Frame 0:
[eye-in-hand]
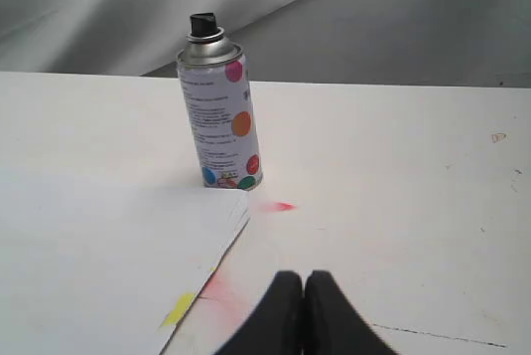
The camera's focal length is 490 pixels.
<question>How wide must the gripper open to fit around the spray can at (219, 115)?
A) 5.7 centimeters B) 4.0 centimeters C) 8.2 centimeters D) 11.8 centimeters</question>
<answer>A</answer>
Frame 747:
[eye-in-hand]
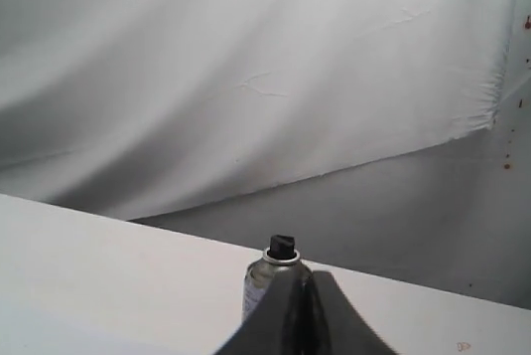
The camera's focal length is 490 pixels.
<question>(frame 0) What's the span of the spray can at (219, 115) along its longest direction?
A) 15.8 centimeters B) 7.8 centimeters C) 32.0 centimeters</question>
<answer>A</answer>
